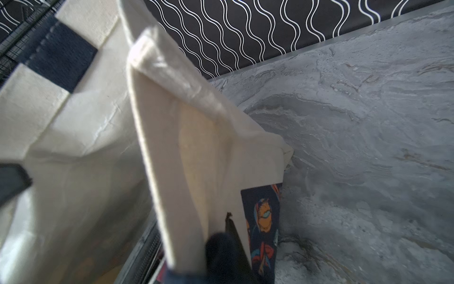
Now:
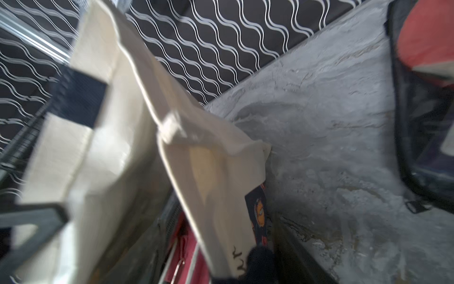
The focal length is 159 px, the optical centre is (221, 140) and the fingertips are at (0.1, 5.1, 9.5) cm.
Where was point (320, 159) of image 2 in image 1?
[378, 194]
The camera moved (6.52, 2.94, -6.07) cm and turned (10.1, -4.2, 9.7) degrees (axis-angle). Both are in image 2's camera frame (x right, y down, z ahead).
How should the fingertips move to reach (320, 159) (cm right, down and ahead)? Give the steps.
In image 1: (378, 194)
Lens distortion: small
Corrected for the turn = (378, 194) rotated by (-10.1, 4.2, -9.7) degrees = (426, 200)
Shift in x = 426 − 320 = 106 px
Pixels from centre = 426 − 221 = 205 px
Depth = (focal length × move right − pixels from centre × move ahead) ÷ shift = (159 × 6.52 − 205 × (-6.07)) ÷ 106 = (1036.68 − (-1244.35)) ÷ 106 = 2281.03 ÷ 106 = 21.5 cm
Right of the camera = (x − centre x) × depth ÷ focal length = (320 − 221) × 21.5 ÷ 159 = 13.4 cm
Down from the camera = (y − centre y) × depth ÷ focal length = (159 − 140) × 21.5 ÷ 159 = 2.6 cm
From the fingertips = (right, down, depth) − fingertips = (13.4, 2.6, 21.5) − (0.1, 5.1, 9.5) = (13.3, -2.5, 12.0) cm
Between the fingers? no
